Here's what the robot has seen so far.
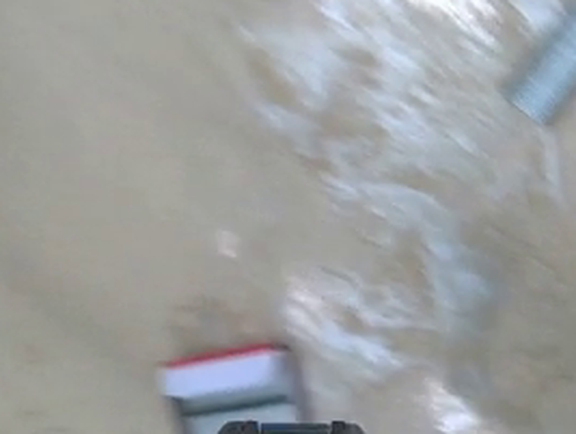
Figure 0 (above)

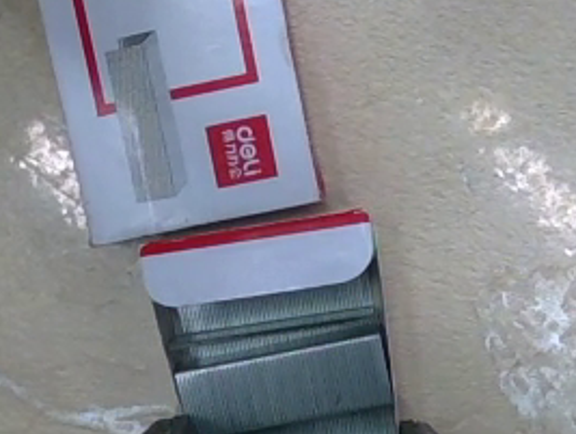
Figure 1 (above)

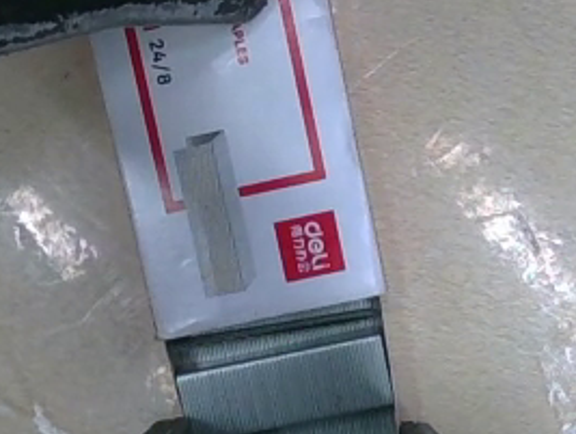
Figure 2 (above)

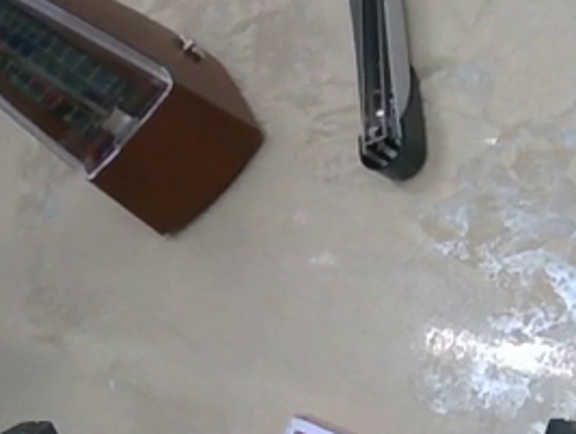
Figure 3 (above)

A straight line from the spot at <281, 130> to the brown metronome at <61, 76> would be 0.130 m long.
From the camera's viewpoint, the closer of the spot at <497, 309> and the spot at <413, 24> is the spot at <497, 309>.
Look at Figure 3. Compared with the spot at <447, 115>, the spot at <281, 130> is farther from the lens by 0.072 m.
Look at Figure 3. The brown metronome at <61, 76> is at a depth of 0.460 m.
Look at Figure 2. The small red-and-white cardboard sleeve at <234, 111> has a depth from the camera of 0.138 m.
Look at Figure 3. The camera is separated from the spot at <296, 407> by 0.437 m.
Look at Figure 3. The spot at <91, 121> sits 0.478 m from the camera.
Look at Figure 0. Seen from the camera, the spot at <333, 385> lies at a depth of 0.245 m.
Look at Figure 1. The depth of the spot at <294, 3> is 0.149 m.
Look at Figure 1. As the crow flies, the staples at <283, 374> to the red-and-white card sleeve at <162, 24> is 0.059 m.
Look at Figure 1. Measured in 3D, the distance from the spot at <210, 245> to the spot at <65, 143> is 0.037 m.
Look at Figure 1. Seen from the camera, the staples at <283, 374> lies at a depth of 0.137 m.
